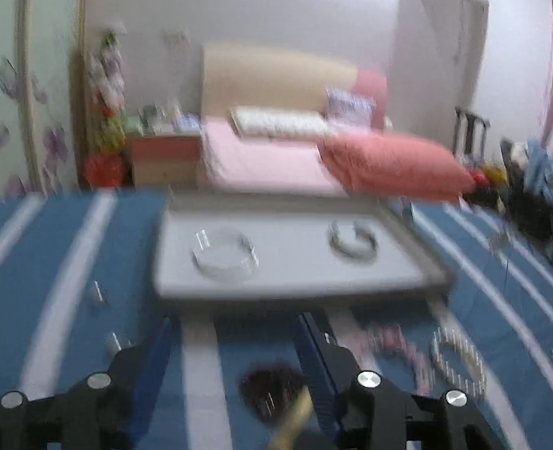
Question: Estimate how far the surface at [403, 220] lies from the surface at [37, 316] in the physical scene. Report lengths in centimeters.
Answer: 46.4 centimeters.

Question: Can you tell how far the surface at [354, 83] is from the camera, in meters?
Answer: 2.220 meters.

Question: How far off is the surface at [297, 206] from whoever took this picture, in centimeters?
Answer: 44.4 centimeters.

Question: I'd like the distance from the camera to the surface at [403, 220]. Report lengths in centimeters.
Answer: 42.5 centimeters.

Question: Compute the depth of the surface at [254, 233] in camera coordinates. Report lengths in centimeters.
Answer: 38.4 centimeters.

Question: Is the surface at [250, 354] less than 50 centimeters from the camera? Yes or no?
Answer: Yes.

